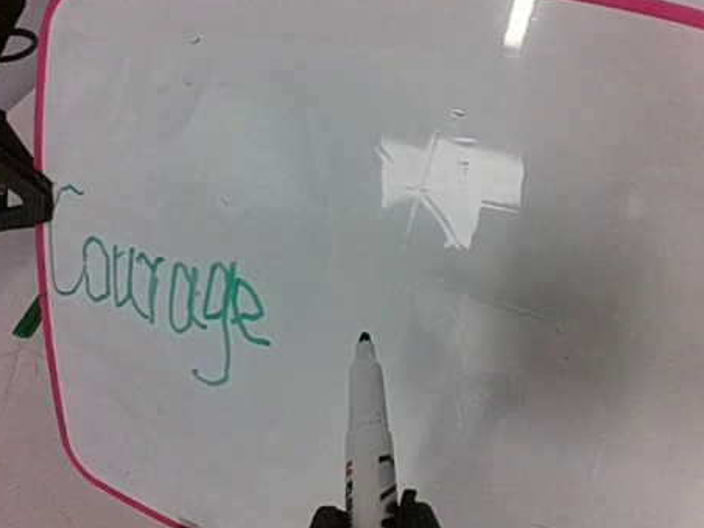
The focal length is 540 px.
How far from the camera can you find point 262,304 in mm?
205

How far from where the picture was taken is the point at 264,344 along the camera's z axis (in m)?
0.210

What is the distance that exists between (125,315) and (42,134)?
0.098 m

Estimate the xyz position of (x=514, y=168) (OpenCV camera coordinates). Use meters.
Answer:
(0.050, -0.029, 0.160)

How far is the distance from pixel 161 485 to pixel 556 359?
0.700 feet

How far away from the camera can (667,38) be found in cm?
13.2

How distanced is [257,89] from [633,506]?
8.29 inches

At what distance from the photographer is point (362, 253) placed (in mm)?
185

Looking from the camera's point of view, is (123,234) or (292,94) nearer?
(292,94)

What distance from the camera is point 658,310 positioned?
0.504 ft

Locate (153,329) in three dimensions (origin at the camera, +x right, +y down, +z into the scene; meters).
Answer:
(-0.090, 0.030, 0.231)

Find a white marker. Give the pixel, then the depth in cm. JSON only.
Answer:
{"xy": [368, 461], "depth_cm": 10.6}

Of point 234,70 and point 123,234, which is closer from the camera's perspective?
point 234,70

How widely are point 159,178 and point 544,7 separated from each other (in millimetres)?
157

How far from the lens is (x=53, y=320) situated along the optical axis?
0.848 feet

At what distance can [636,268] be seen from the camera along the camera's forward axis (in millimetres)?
153

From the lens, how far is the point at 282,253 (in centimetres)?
19.7

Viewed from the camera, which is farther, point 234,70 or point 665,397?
point 234,70
